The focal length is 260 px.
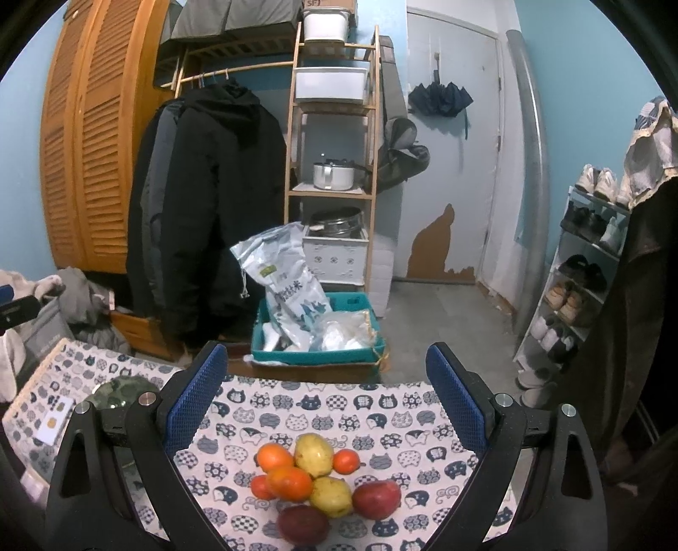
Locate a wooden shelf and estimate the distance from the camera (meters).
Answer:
[330, 194], 0.830 meters

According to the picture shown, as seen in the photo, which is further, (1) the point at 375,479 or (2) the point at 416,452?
(2) the point at 416,452

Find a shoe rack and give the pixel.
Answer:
(589, 271)

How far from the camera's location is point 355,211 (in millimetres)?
980

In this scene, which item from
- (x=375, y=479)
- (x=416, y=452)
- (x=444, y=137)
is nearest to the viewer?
(x=375, y=479)

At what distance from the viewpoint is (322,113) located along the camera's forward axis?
36.25 inches

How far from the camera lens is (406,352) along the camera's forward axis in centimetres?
114.9

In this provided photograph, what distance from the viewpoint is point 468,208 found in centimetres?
156.8

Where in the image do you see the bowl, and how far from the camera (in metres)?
[121, 392], 0.401 metres

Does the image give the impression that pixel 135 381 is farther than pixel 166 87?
No

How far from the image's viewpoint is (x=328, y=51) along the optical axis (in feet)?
2.463

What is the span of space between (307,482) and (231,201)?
67.4 centimetres

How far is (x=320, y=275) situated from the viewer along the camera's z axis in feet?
2.951

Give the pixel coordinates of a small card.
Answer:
(53, 424)

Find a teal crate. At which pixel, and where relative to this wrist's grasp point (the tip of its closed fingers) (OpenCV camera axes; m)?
(316, 346), offset (-0.032, 0.157, 0.557)

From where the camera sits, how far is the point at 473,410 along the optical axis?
6.7cm

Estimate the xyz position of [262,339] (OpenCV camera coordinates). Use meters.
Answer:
(-0.187, 0.189, 0.725)

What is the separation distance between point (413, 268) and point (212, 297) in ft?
4.574

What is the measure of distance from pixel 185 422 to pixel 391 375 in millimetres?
1076

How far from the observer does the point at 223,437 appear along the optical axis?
1.237ft

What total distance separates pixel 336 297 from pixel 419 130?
1209 mm

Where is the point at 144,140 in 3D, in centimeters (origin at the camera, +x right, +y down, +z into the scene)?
(-58.9, -43.1, 60.4)
